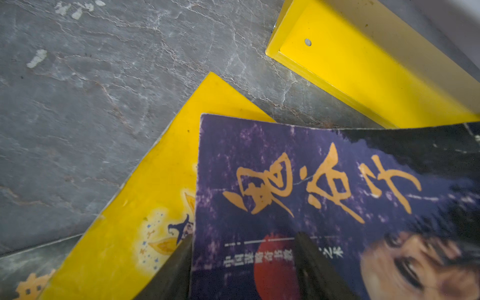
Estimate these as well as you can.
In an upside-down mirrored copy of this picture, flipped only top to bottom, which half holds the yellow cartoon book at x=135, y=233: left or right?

Left

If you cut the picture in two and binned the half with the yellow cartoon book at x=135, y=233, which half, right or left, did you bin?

Left

